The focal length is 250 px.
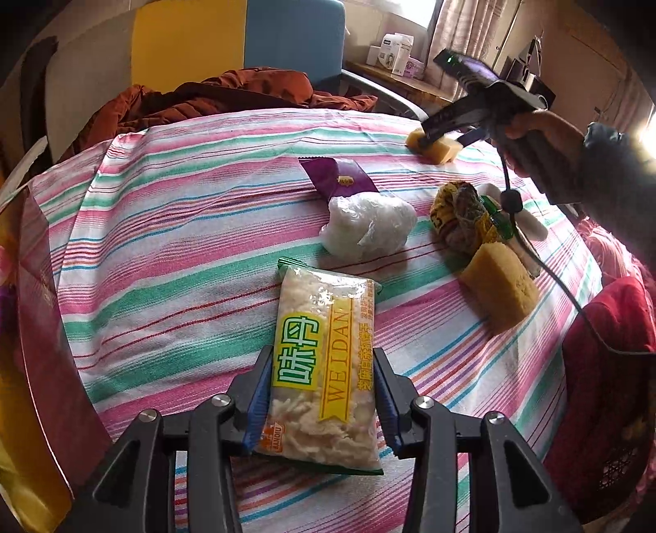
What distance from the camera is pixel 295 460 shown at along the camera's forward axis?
8.4 cm

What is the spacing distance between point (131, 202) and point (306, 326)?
18.9 cm

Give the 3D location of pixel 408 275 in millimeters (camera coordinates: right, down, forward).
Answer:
(61, -8, 172)

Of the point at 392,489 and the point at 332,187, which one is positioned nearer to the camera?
the point at 392,489

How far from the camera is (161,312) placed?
12.1 cm

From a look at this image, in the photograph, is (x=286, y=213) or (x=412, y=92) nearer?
(x=286, y=213)

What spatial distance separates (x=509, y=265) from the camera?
5.90 inches

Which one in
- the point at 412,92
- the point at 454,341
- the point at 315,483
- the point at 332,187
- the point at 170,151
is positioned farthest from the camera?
the point at 412,92

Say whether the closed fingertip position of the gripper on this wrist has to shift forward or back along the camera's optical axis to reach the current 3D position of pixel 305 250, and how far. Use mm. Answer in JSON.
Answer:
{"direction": "forward", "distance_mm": 35}

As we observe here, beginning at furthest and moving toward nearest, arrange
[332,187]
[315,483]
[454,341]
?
[332,187] > [454,341] > [315,483]

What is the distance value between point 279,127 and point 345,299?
0.268 meters

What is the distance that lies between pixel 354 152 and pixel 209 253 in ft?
0.693

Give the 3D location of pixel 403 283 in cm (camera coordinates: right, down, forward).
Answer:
(5.5, -0.2, 16.7)

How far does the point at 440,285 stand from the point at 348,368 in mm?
110

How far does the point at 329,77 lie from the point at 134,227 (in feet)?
3.063

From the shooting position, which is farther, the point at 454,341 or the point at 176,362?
the point at 454,341

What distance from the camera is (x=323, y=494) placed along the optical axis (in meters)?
0.086

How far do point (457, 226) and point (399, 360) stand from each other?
0.123 meters

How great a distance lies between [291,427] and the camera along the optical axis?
90mm

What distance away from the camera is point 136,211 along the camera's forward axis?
158 millimetres

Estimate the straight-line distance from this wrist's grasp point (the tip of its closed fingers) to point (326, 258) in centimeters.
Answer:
6.3

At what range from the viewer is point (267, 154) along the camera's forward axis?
0.228 m

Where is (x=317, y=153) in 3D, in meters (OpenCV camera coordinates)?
(-0.005, -0.144, 0.247)

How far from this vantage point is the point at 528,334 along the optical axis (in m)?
0.162

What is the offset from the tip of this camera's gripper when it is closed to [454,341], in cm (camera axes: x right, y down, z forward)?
(8.6, 0.1, 1.6)

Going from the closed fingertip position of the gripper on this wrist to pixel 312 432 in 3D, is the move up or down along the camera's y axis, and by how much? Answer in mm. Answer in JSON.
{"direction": "down", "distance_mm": 23}

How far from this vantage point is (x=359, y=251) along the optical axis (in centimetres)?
15.4
